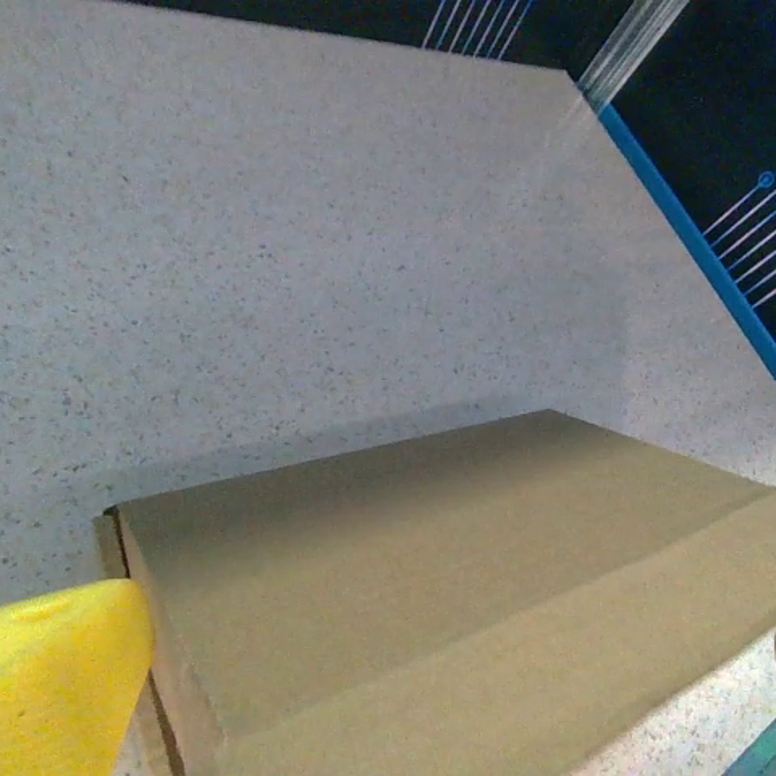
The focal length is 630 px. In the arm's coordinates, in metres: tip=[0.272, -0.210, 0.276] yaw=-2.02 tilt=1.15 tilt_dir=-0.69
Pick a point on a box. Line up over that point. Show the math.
Box: at (485, 582)
Going straight down, the gripper lands at: (288, 706)
Offset right in the picture ~ 0.066 m
Offset up in the picture ~ 0.046 m
Picture right, in the arm's axes = (cos(yaw), sin(yaw)) = (cos(-2.02), sin(-2.02)) = (-0.434, -0.901)
Picture up, in the arm's axes = (-sin(yaw), cos(yaw)) = (0.901, -0.434)
Move = offset right * picture right + offset up * picture up = 0.066 * (-0.434, -0.901) + 0.046 * (0.901, -0.434) = (0.013, -0.079) m
Goal = tip + move = (0.272, -0.210) + (0.013, -0.079) = (0.285, -0.289) m
Length of the move = sqrt(0.013**2 + (-0.079)**2) = 0.080 m
Lined up before moving (within 0.02 m)? 0.080 >= 0.02, so no
